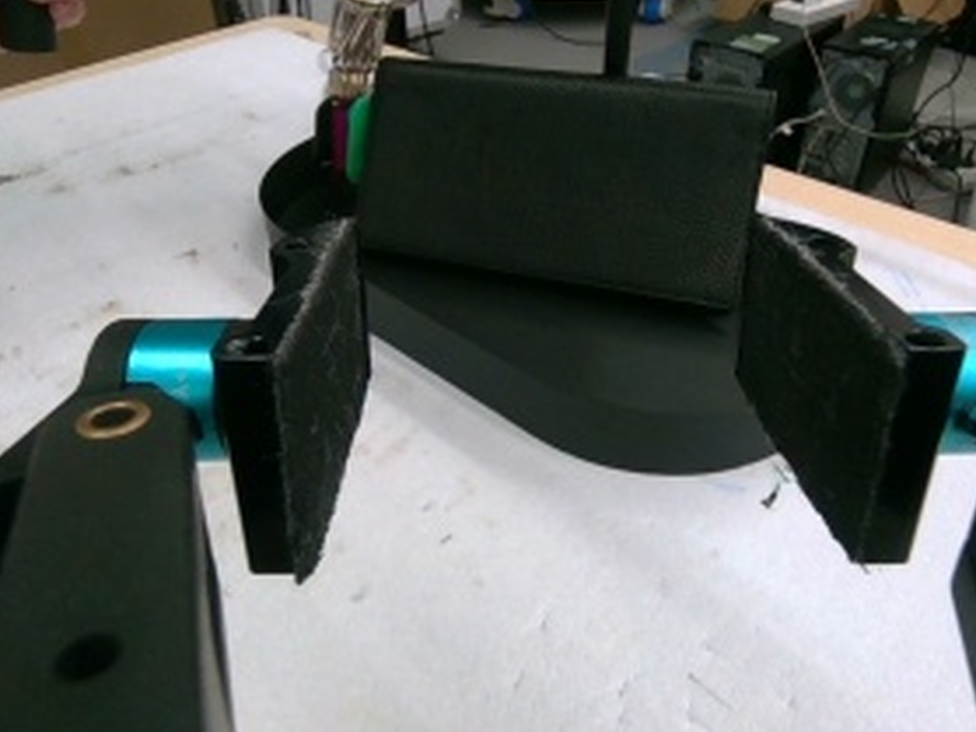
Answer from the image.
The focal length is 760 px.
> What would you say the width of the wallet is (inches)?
I'd estimate 4 inches.
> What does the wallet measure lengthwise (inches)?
7 inches or so.
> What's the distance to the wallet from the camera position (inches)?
Roughly 14 inches.
